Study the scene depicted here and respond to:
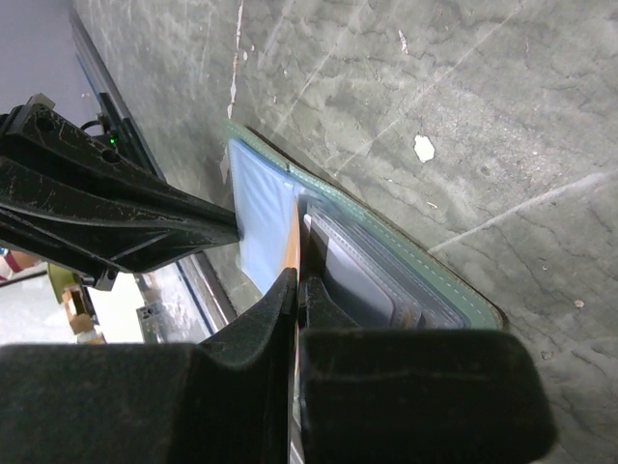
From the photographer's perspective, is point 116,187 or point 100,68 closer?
point 116,187

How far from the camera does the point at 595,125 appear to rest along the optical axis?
0.245ft

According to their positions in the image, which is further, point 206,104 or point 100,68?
point 100,68

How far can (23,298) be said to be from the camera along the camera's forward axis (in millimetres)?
2881

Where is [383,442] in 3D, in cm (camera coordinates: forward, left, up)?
(2.9, -0.5, -1.6)

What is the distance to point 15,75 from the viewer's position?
616 millimetres

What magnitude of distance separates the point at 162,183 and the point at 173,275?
0.935ft

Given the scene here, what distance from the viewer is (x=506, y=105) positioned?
8.8 centimetres

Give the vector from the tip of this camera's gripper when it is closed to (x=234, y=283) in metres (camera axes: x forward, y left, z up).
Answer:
(0.140, 0.060, -0.025)

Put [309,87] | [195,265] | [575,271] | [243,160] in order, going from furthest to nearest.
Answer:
[195,265], [243,160], [309,87], [575,271]

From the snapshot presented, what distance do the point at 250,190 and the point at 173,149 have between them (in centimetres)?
17.0

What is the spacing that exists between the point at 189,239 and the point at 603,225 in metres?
0.198

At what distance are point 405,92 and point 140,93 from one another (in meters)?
0.339

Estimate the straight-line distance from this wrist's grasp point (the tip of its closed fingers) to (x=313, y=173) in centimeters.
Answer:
4.2

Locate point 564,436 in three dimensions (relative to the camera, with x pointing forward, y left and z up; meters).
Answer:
(0.099, -0.065, -0.055)

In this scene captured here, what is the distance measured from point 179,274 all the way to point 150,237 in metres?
0.222

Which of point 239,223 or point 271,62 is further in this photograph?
point 239,223

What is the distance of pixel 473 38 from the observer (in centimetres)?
8.9

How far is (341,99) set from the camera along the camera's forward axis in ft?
0.438

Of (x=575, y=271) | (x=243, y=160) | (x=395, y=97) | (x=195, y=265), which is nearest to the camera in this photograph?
(x=575, y=271)

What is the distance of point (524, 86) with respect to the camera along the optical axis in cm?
8.3

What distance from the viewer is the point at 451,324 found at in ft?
0.347

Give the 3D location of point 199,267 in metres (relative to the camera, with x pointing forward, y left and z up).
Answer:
(0.368, 0.113, -0.037)

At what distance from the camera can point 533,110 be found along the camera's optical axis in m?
0.083

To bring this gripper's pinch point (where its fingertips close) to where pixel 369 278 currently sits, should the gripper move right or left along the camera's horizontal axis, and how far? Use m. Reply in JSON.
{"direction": "right", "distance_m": 0.020}

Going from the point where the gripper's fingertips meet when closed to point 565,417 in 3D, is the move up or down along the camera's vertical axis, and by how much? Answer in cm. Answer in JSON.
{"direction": "down", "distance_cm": 3.2}

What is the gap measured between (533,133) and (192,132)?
23.8 centimetres
